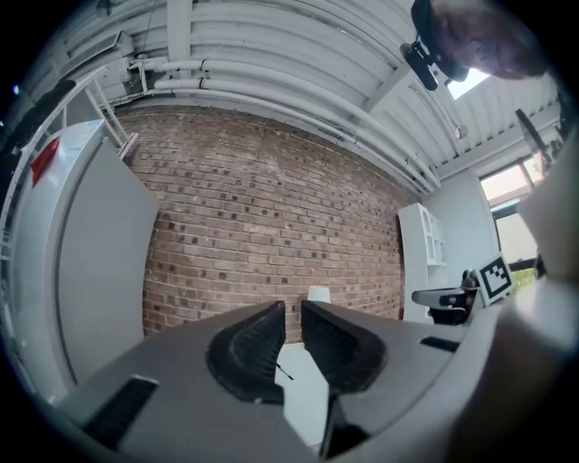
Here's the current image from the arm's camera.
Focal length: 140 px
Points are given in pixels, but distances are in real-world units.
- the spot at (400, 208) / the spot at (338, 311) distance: 205.5cm
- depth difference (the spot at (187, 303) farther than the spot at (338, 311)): 50.6cm
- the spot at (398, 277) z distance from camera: 122.5cm
